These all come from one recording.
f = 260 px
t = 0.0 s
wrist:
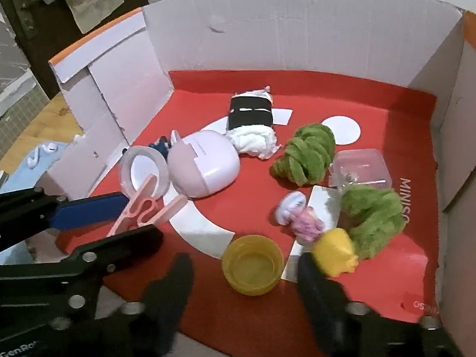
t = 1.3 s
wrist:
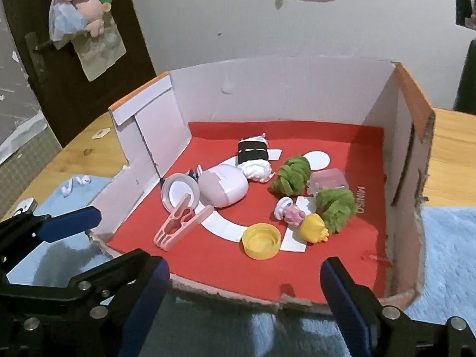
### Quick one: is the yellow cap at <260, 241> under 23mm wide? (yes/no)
no

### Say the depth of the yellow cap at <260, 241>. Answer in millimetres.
It's roughly 203mm from the lens.

